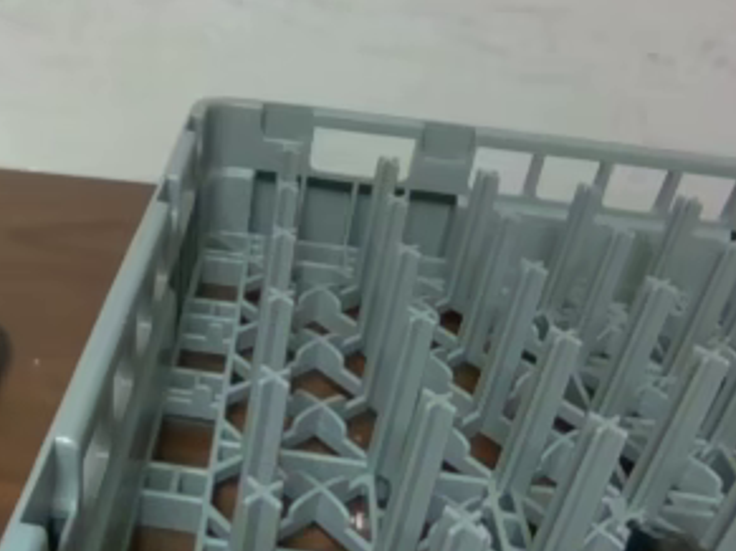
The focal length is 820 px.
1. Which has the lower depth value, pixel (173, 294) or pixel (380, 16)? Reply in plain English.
When pixel (173, 294) and pixel (380, 16) are compared by distance to the camera, the closer is pixel (173, 294).
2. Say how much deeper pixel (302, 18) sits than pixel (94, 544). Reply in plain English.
Relative to the camera, pixel (302, 18) is deeper than pixel (94, 544) by 33.4 cm.
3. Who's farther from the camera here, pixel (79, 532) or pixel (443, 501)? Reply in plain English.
Of pixel (79, 532) and pixel (443, 501), the one farther from the camera is pixel (443, 501).
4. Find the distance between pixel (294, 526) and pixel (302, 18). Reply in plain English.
Going straight from pixel (294, 526) to pixel (302, 18) covers 37.0 cm.
